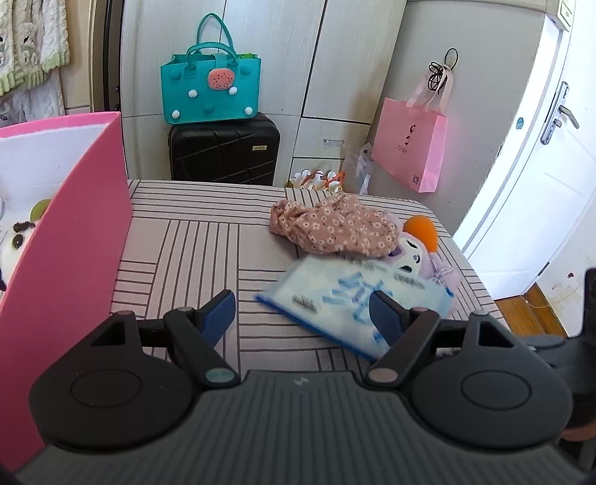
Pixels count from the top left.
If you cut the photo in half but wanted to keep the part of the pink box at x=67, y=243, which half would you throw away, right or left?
right
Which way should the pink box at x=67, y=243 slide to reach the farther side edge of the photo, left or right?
right
